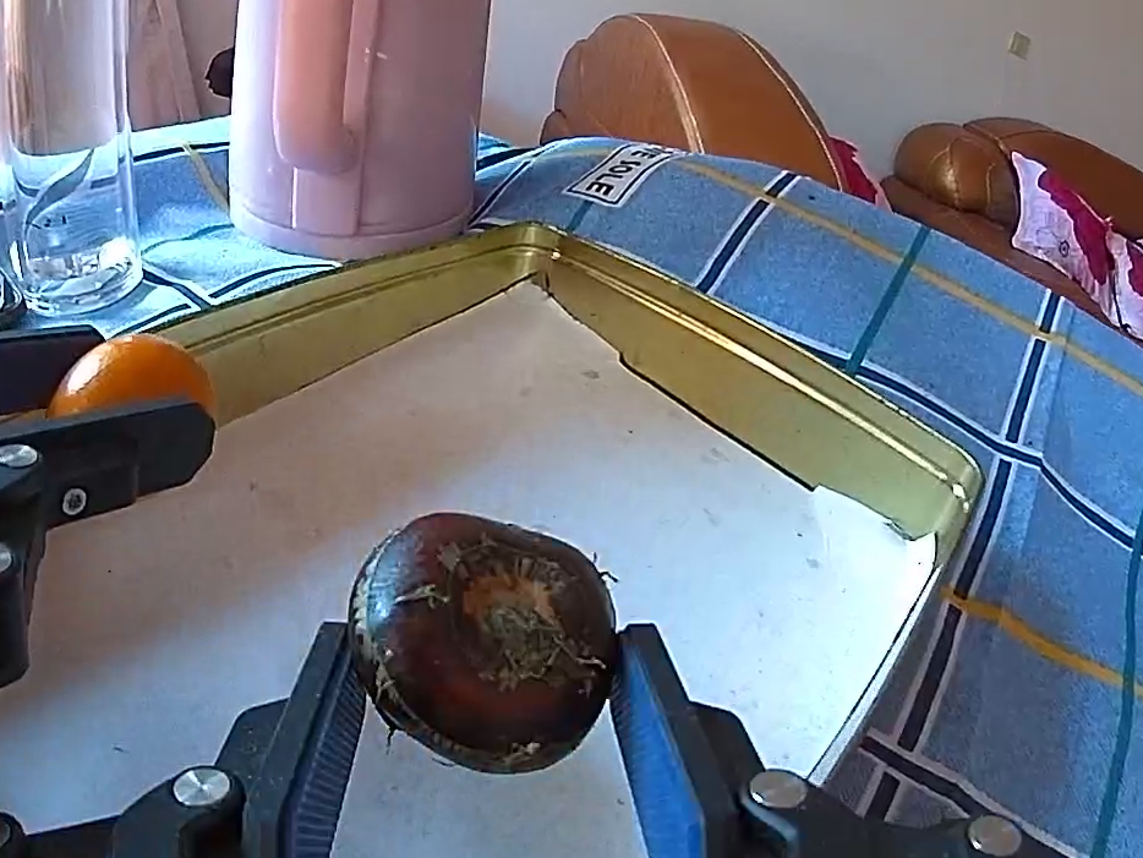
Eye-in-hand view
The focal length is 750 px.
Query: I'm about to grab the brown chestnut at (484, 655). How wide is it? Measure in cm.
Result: 3.9 cm
